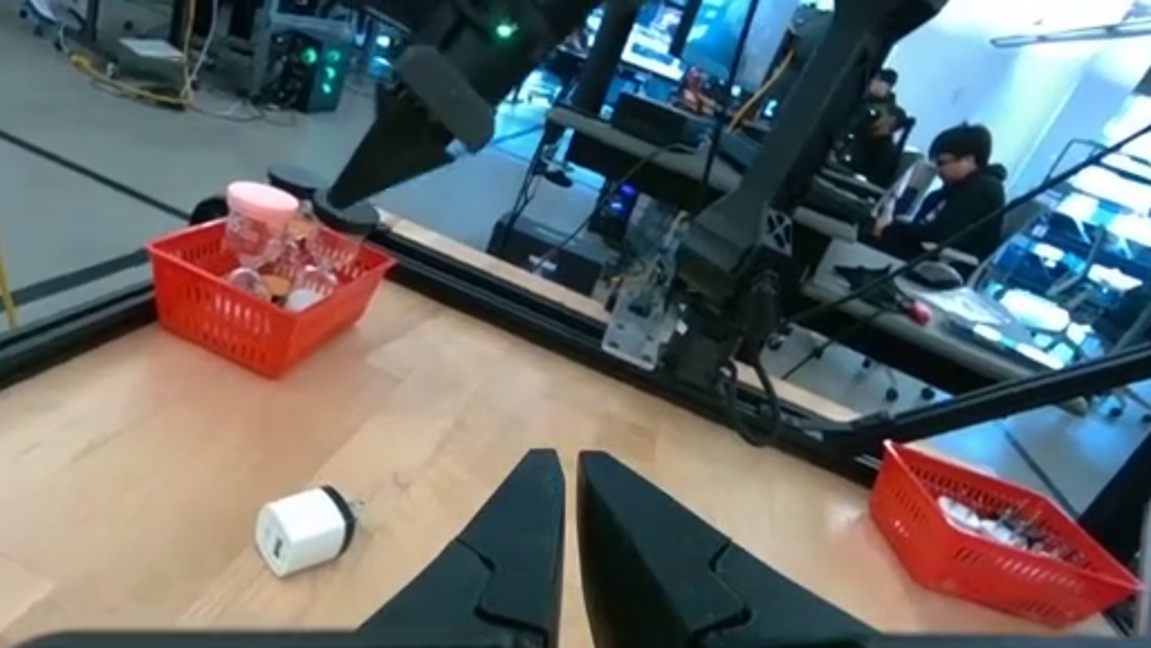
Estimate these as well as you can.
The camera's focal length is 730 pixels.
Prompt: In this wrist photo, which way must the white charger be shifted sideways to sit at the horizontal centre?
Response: right

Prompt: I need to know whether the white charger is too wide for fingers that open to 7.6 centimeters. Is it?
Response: no

